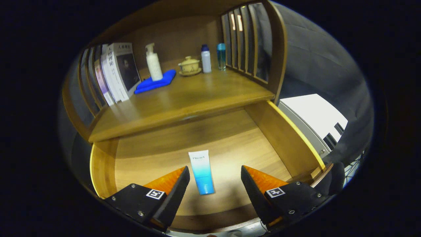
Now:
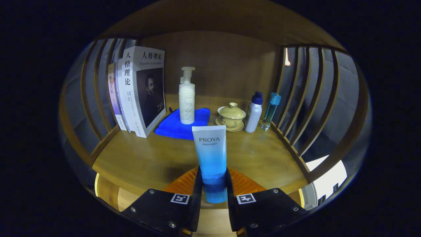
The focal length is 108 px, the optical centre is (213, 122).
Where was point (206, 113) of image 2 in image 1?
[172, 72]
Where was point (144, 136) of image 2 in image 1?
[127, 98]
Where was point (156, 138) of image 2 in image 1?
[136, 97]
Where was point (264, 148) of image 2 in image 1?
[222, 79]
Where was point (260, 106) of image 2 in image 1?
[207, 51]
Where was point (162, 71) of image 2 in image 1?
[132, 55]
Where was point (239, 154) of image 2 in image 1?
[199, 84]
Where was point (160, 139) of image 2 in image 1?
[140, 96]
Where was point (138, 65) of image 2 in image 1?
[116, 53]
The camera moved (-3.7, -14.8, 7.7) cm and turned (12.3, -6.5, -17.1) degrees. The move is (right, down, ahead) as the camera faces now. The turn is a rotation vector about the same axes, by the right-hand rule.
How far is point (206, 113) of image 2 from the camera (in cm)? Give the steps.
Same point in image 1: (172, 72)
Lens distortion: too large to triangulate
Estimated depth ≈ 36.0 cm
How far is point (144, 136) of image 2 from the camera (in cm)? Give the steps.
Same point in image 1: (127, 98)
Lens distortion: too large to triangulate
Estimated depth ≈ 24.4 cm
